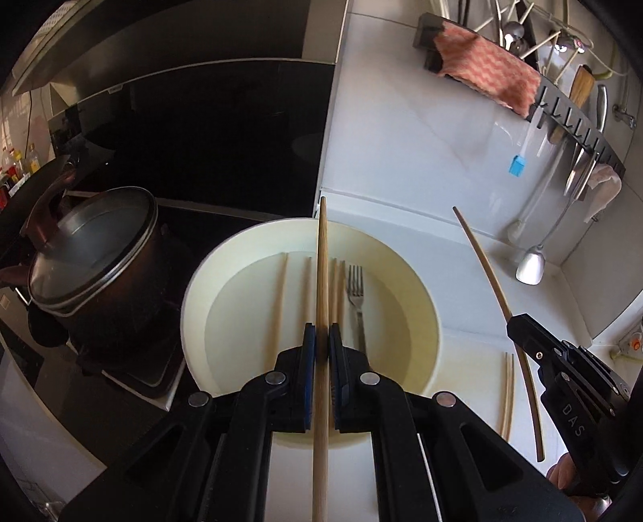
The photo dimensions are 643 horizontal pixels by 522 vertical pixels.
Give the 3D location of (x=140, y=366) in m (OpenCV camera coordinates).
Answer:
(-0.236, 0.127, 0.238)

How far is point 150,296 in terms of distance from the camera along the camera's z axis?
0.21 meters

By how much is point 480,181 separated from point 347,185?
0.28 metres

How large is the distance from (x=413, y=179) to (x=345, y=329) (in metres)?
0.33

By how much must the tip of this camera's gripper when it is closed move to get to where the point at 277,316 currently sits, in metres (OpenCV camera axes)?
(-0.054, 0.025, 0.169)

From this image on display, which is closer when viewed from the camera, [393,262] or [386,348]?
[386,348]

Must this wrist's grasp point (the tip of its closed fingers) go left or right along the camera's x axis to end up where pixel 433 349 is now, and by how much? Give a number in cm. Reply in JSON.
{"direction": "right", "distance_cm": 12.5}

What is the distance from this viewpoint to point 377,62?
0.29m

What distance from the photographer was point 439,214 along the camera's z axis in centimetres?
48.6

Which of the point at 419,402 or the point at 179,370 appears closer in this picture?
the point at 419,402

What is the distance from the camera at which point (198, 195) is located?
0.44 meters

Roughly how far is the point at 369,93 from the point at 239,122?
0.733 ft

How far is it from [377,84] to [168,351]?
51.3 centimetres

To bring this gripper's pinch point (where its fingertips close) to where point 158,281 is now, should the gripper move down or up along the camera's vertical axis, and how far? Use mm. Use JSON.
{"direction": "up", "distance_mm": 21}

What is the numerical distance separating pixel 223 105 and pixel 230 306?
1.025ft

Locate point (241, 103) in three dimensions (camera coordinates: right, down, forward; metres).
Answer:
(-0.124, -0.255, 0.305)

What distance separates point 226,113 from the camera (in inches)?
12.52

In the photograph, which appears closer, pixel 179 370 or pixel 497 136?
pixel 179 370

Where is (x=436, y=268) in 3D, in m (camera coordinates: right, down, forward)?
(0.220, 0.000, 0.436)

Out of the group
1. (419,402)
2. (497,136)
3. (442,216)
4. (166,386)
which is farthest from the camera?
(442,216)

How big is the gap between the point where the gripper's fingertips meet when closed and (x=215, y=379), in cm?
17.7

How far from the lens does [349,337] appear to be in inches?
11.56

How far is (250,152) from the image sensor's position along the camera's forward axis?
0.37 m

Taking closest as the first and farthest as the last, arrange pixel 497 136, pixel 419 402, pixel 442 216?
pixel 419 402 < pixel 497 136 < pixel 442 216

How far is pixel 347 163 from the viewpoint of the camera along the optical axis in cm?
44.3

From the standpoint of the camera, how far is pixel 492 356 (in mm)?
307
